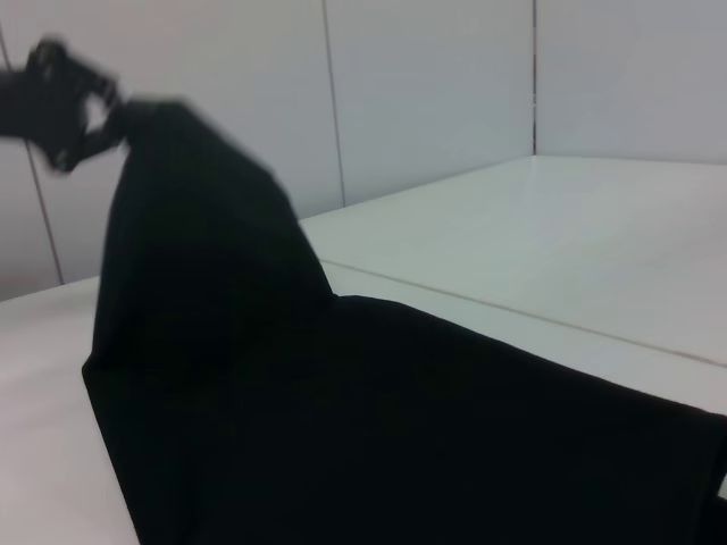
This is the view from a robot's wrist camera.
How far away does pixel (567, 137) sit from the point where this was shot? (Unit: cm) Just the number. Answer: 117.3
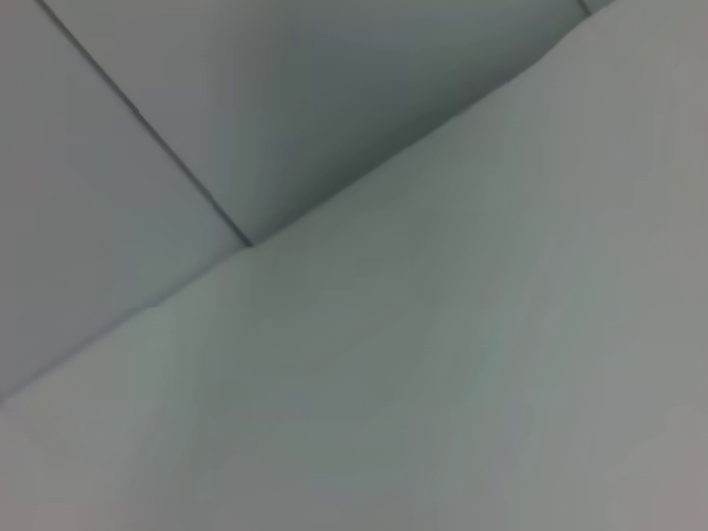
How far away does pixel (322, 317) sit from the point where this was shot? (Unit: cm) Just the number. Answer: 71.5
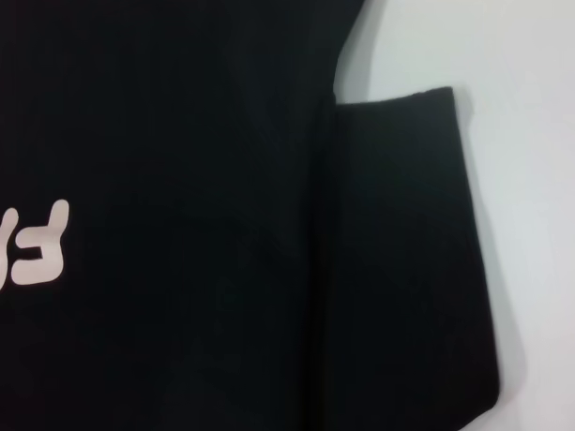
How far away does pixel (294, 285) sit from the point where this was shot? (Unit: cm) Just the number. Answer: 25.2
